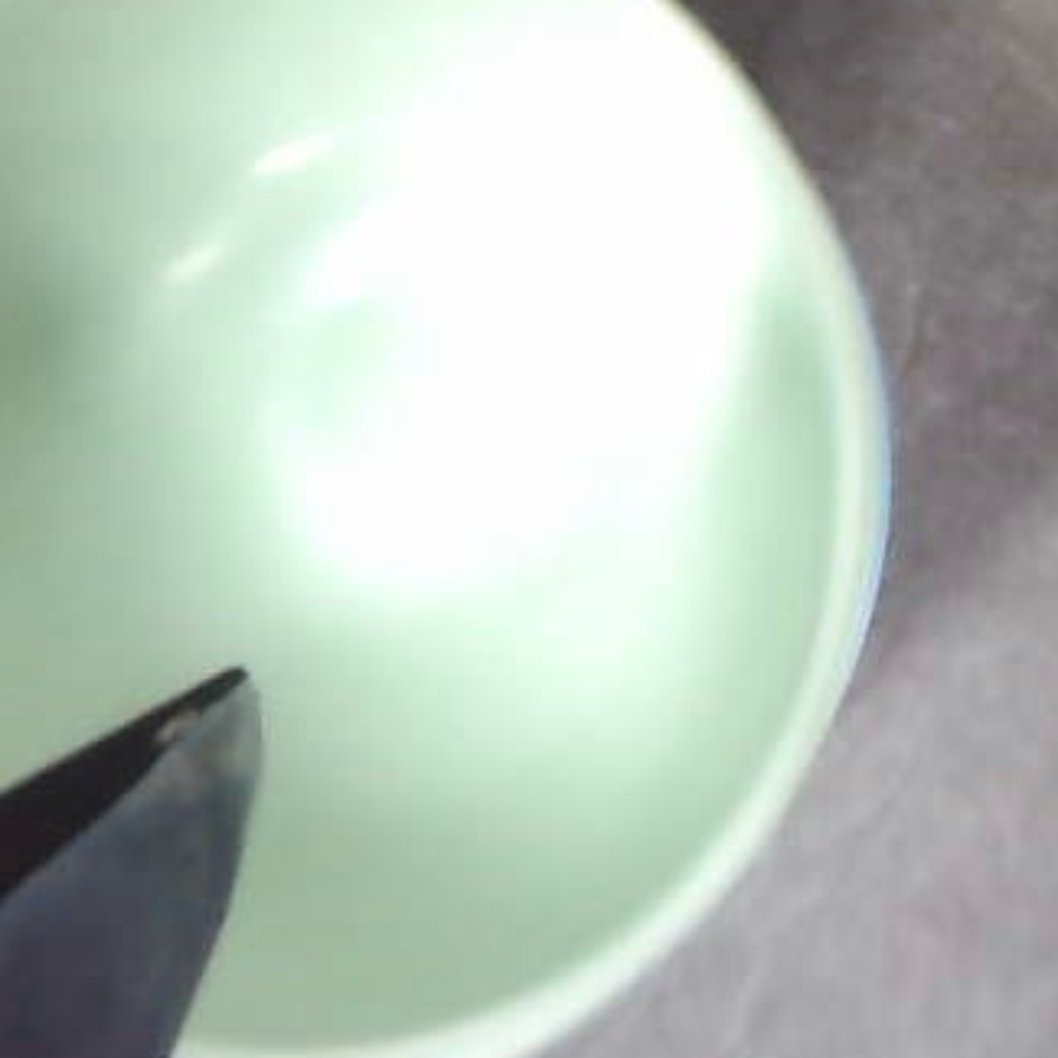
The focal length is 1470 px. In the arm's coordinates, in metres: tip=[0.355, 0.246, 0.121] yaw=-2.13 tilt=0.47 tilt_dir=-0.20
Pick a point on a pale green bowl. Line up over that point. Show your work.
Pale green bowl: pixel (298, 282)
Going straight down, the gripper lands at: (766, 657)
Gap right in the image ≈ -0.082 m
Gap up in the image ≈ 0.055 m
Image right, in the arm's axes = (cos(yaw), sin(yaw)) = (cos(-2.13), sin(-2.13)) = (-0.531, -0.848)
Image up, in the arm's axes = (-sin(yaw), cos(yaw)) = (0.848, -0.531)
Move = gap right × image right + gap up × image up = -0.082 × (-0.531, -0.848) + 0.055 × (0.848, -0.531) = (0.090, 0.040) m
New position = tip + move = (0.355, 0.246) + (0.090, 0.040) = (0.445, 0.286) m
Distance to move = √(0.090² + 0.040²) = 0.098 m
Lined up already (within 0.02 m)? 0.098 ≥ 0.02, so no
